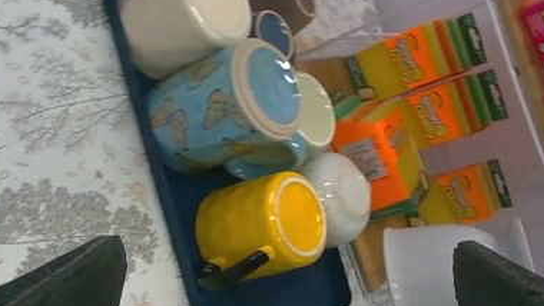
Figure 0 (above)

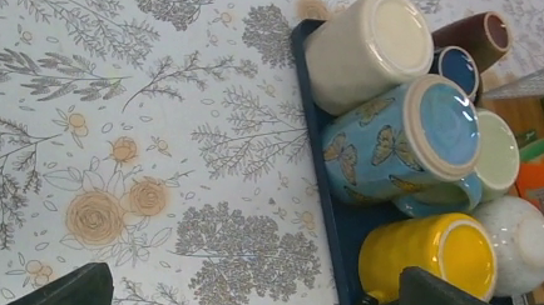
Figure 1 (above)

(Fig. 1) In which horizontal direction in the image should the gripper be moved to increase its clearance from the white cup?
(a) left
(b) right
a
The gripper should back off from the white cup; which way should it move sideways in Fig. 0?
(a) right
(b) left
b
